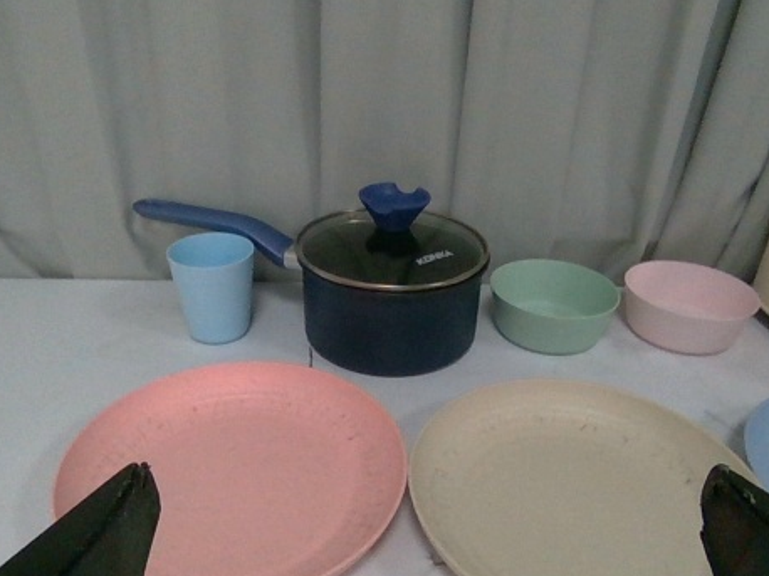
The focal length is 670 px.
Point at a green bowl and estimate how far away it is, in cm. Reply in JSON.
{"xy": [543, 319], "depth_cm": 58.6}
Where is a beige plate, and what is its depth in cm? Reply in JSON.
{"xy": [558, 487], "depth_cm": 45.5}
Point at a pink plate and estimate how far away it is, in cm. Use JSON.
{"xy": [277, 462], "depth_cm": 48.5}
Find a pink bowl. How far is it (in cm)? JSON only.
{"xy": [680, 289], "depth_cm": 68.0}
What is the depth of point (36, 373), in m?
0.58
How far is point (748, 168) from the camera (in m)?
0.64
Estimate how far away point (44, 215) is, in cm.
66.7
